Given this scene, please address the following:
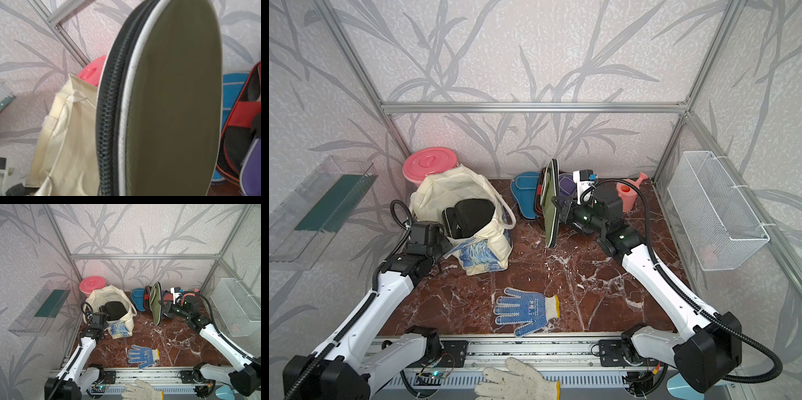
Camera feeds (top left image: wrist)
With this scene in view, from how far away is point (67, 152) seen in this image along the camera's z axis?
0.272 meters

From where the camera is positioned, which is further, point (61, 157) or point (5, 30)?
point (5, 30)

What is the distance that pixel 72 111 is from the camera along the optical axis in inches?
12.31

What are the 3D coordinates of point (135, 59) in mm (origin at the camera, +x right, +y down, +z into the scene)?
(1, -14, 74)

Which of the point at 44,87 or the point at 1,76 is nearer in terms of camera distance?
the point at 1,76

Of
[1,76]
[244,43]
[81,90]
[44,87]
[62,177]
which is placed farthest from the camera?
[44,87]

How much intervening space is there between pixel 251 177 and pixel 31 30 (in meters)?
0.781

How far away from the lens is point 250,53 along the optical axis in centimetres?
48.7

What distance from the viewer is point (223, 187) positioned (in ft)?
1.235

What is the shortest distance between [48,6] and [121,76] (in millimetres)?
763

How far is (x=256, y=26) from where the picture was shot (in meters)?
0.439

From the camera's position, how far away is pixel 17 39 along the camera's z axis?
0.662m

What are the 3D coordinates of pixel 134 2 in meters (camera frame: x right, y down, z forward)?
(0.006, -0.240, 0.535)

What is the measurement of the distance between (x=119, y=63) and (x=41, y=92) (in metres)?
0.734

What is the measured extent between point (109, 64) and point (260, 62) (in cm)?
47.8

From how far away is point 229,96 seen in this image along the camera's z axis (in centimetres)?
46.6

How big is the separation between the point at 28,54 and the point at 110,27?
32.8cm

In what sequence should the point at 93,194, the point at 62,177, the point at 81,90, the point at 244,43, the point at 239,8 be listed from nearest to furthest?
the point at 62,177 → the point at 93,194 → the point at 81,90 → the point at 239,8 → the point at 244,43

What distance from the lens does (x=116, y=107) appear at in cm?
7.0

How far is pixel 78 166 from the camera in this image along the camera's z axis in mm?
275

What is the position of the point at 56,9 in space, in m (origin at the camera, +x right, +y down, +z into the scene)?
(-0.277, -0.300, 0.694)

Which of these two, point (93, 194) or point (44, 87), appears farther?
point (44, 87)

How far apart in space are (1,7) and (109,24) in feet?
1.233
